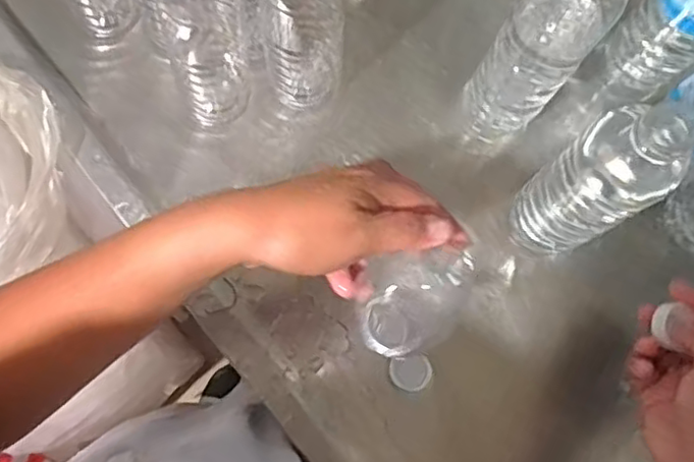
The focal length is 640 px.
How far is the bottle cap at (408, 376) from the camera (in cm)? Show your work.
Edge pixels: (388, 373), (433, 373)
Real span ≈ 3.5 cm
Apparent span = 433 - 388 = 45 px
Distance from the camera = focal length · real span / apparent span = 640 · 3.5 / 45 = 49.8 cm
